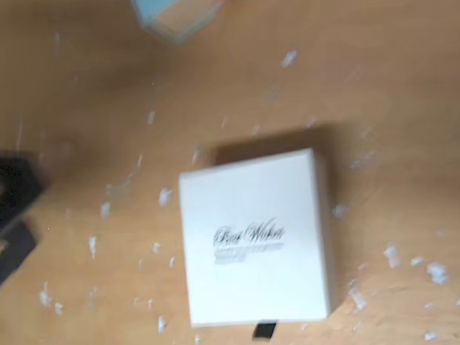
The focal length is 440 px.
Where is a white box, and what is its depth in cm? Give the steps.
Pixel: (254, 212)
Edge pixels: (184, 246), (326, 233)
Span in the image = sqrt((326 - 184)^2 + (246 - 233)^2) = 143 px
Real span ≈ 7.9 cm
Depth = focal length * real span / span in the image = 440 * 7.9 / 143 = 24.3 cm
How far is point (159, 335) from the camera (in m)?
0.293
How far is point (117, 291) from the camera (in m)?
0.306
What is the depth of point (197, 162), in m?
0.286
